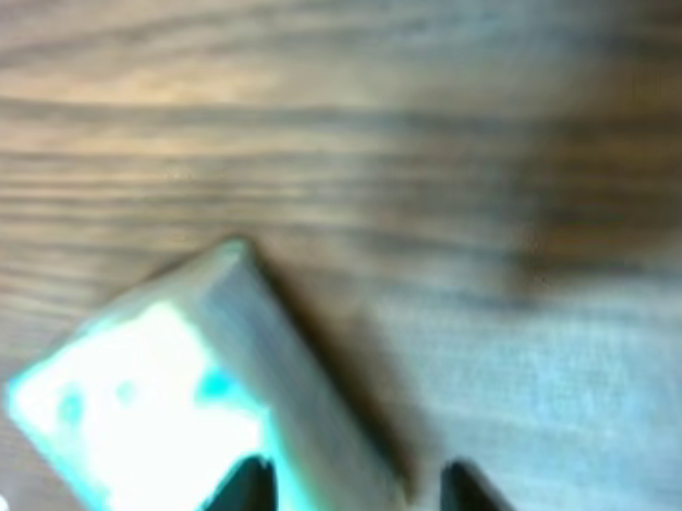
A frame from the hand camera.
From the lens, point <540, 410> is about 11 cm away.
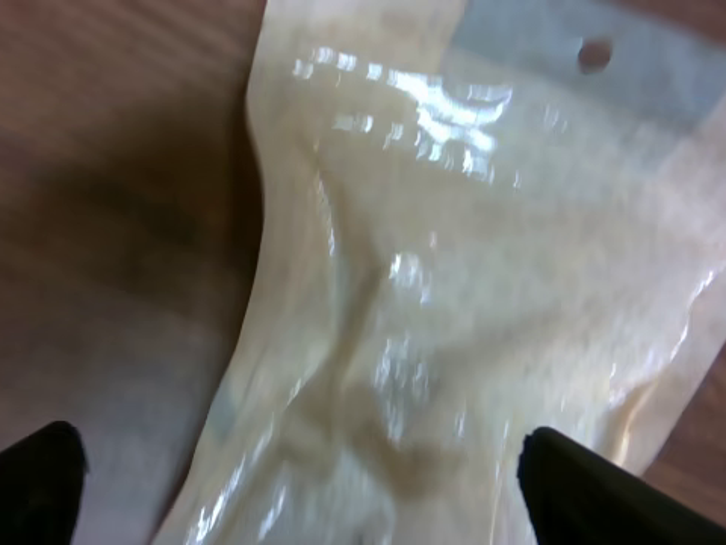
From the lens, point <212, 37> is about 13 cm away.
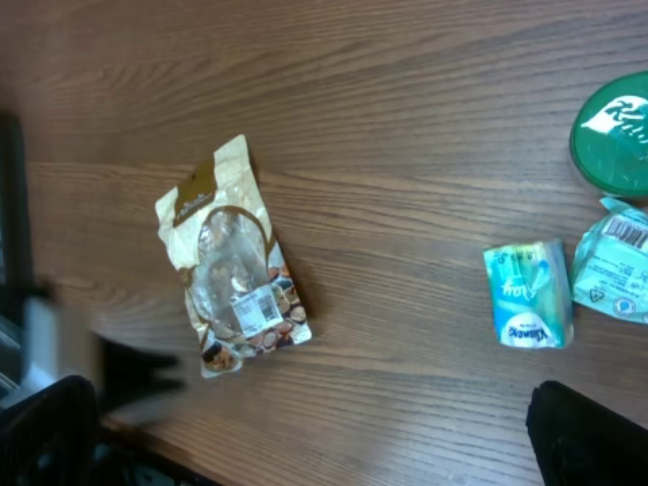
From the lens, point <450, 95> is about 36 cm away.
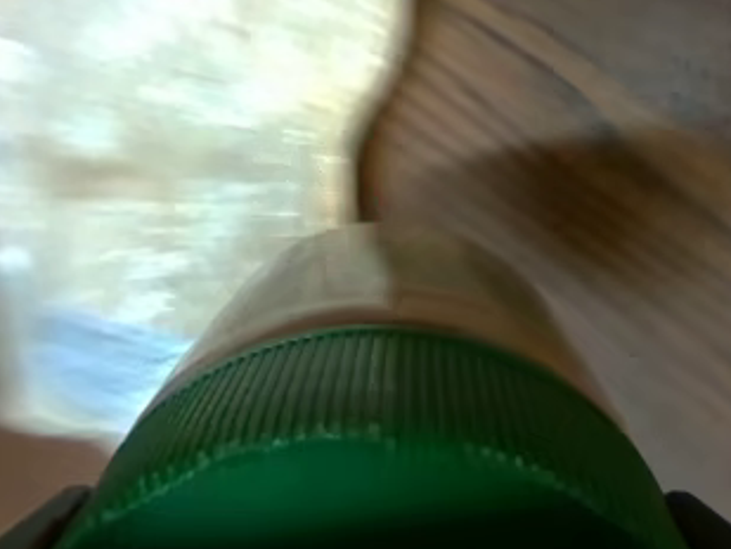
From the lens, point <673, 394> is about 18 cm away.
